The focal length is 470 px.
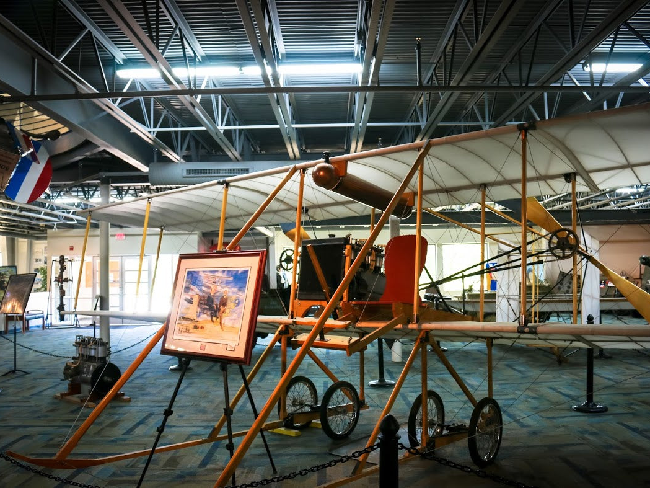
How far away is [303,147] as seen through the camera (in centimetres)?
1151

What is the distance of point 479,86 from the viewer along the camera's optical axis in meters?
6.28

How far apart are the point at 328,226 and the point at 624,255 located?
1665 cm

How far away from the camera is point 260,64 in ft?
20.2

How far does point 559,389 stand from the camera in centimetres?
708

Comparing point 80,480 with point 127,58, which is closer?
point 80,480

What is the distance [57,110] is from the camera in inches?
286

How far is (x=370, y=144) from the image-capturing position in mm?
12241

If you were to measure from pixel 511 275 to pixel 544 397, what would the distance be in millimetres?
5831

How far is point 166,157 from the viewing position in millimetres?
11408

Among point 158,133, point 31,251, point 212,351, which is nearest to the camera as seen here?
point 212,351

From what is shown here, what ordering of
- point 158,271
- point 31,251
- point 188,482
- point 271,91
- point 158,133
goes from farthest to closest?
1. point 31,251
2. point 158,271
3. point 158,133
4. point 271,91
5. point 188,482

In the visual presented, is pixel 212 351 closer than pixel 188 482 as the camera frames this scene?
Yes

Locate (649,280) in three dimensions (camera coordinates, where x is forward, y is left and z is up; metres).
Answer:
(16.11, -11.50, -1.29)

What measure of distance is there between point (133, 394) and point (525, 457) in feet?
18.3

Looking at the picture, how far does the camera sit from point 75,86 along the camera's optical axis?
22.5 ft

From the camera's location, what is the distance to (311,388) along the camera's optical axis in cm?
568

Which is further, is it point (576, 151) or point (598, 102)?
point (598, 102)

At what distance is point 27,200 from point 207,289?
5313mm

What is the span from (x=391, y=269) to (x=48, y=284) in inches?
832

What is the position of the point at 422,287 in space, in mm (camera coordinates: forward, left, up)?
(6297, -1336, -590)

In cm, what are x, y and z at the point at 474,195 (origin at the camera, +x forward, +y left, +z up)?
(586, -190, 62)

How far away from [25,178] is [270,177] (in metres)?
4.24
